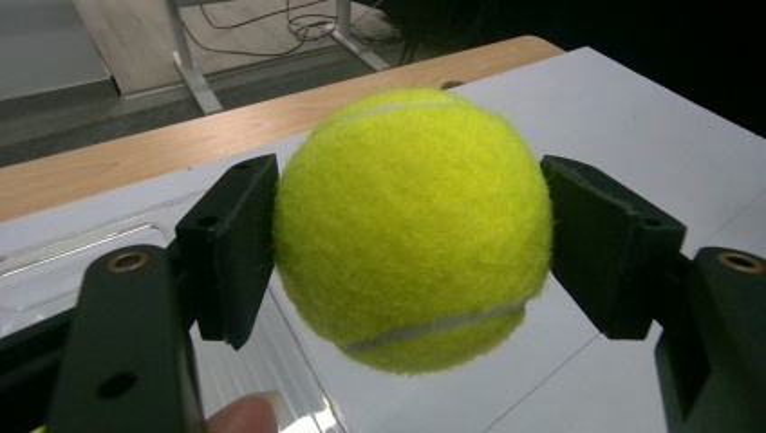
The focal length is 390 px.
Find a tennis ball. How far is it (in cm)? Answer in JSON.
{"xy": [411, 224], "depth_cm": 7.9}
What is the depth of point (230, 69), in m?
1.768
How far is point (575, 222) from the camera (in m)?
0.095
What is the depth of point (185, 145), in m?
0.400
